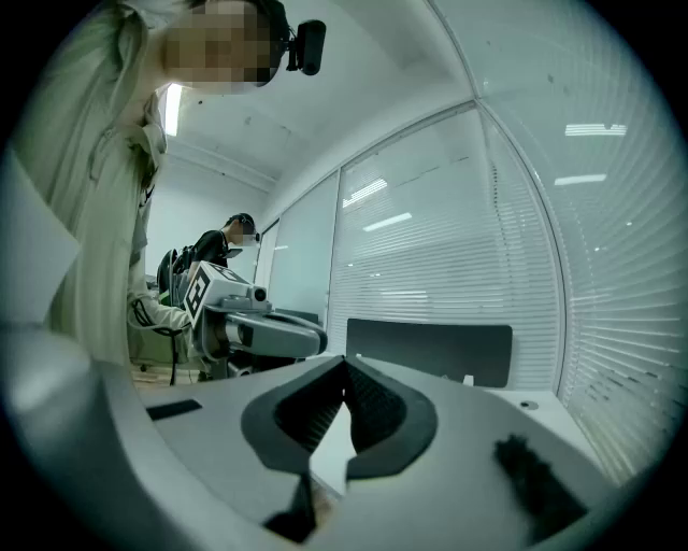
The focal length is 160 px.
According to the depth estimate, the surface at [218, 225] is 7 ft from the camera.
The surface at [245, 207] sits 8 ft from the camera.
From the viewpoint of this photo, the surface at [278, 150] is 7 ft away.
